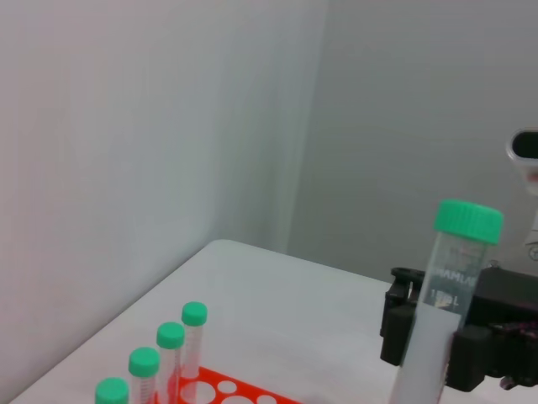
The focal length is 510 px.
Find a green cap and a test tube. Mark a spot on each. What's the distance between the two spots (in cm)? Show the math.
Green cap: pixel (195, 310), depth ≈ 49.4 cm
Test tube: pixel (145, 361), depth ≈ 41.4 cm
Offset in the image plane ≈ 3.8 cm
Depth offset = 49.4 − 41.4 = 8.0 cm
Straight-line distance = √(offset in the image plane² + depth offset²) = √(3.8² + 8.0²) = 8.9 cm
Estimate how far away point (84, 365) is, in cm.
53.9
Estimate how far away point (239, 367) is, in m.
0.574
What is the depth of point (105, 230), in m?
0.577
